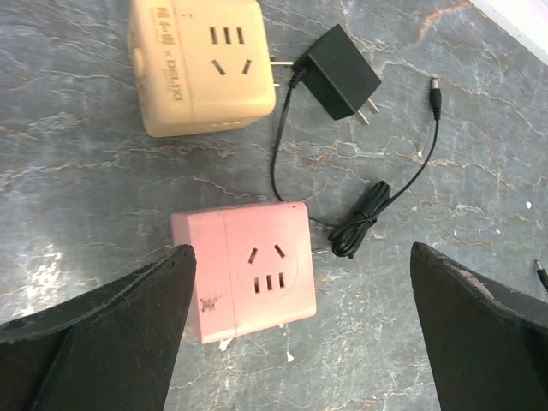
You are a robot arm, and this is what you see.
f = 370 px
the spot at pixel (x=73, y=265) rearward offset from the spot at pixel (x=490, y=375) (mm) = 119
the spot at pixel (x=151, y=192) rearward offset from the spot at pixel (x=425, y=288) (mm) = 89
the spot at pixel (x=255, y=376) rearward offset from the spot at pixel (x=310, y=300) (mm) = 54
